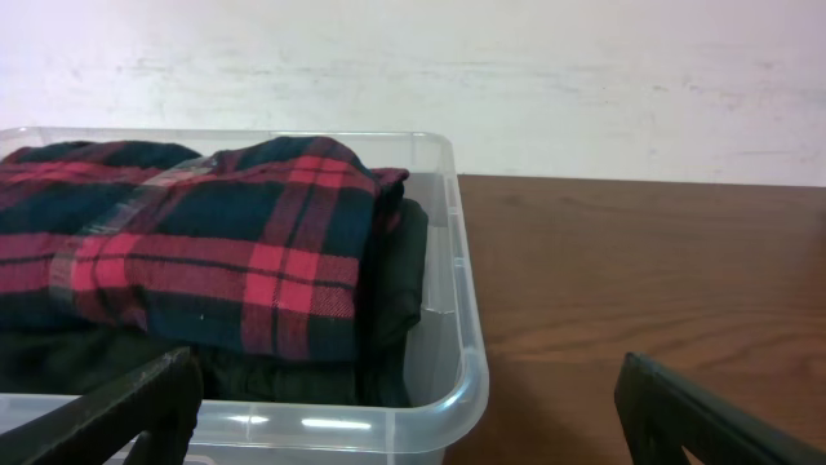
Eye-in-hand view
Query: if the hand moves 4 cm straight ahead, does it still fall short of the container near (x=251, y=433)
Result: No.
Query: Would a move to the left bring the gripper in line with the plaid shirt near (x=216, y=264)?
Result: Yes.
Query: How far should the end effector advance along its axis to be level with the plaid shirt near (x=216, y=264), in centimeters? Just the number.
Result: 8.5
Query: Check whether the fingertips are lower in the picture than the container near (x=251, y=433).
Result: No.
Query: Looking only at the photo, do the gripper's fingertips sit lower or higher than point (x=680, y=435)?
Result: Higher.
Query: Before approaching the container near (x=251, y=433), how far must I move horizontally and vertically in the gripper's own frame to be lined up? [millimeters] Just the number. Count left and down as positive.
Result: [49, 39]
